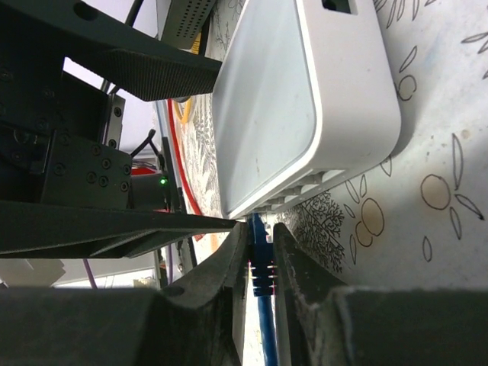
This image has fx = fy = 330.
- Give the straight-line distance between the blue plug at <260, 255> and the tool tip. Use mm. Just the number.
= 16
